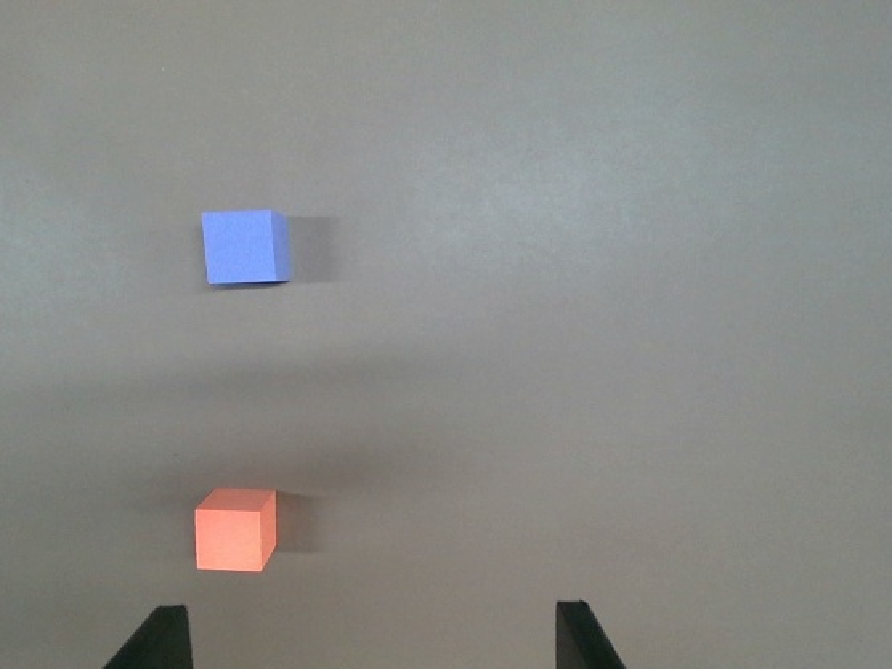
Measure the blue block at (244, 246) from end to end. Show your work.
True span: about 7.1 cm
Endpoints: (206, 248), (288, 245)
Span in pixels = sqrt((288 - 206)^2 + (248 - 245)^2) = 82 px
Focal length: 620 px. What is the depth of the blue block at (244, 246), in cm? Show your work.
Distance = focal length * true span / span in pixels = 620 * 7.1 / 82 = 53.7 cm
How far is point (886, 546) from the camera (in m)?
0.627
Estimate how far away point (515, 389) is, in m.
0.607
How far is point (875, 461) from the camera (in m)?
0.610
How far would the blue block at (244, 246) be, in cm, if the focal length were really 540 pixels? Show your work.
Distance = focal length * true span / span in pixels = 540 * 7.1 / 82 = 46.8 cm
